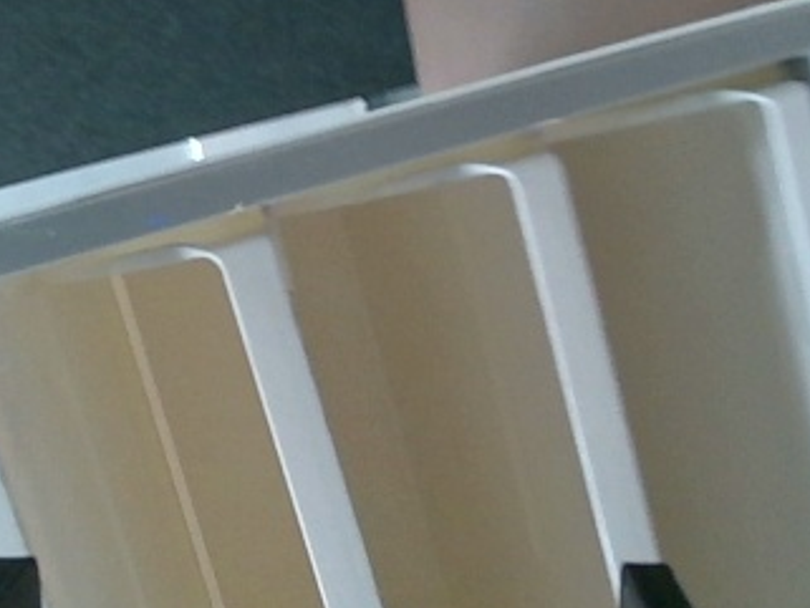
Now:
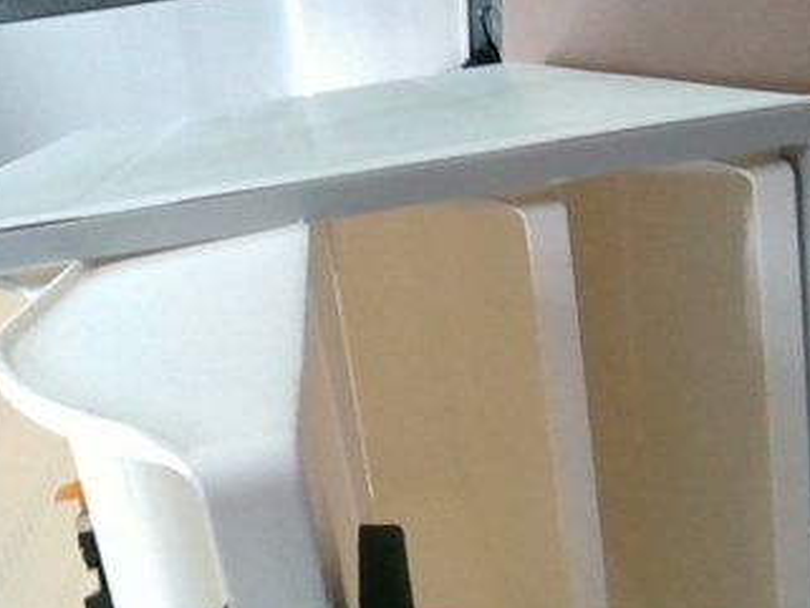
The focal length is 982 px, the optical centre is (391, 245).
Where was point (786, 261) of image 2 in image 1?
out of view
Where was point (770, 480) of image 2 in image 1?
out of view
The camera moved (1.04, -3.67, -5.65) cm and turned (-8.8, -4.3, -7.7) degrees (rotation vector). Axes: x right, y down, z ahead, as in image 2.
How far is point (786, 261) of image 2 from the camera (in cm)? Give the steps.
Match in image 1: out of view, so can't triangulate
Depth by eye ≈ 28.2 cm
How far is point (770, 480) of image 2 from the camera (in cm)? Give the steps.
Match in image 1: out of view, so can't triangulate
Depth by eye ≈ 32.2 cm
